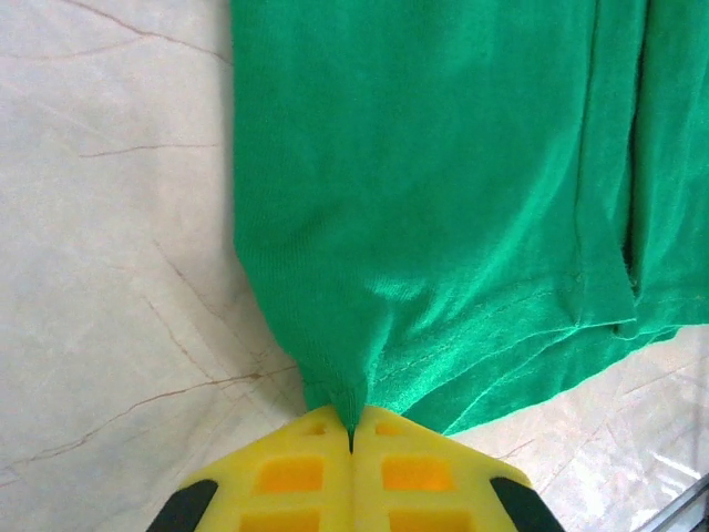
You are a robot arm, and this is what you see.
[request] Need to know how much deeper the surface at [660, 233] is than the surface at [427, 155].
[reply] ~6.1 centimeters
[request] between the surface at [153, 118] and the surface at [526, 331] which is further from camera
[reply] the surface at [526, 331]
[request] Tell me the distance between the camera and the surface at [223, 394].
[reply] ~9.5 centimeters
[request] Can you tell how far the surface at [383, 169] is from the camera?
[reply] ~10.3 centimeters
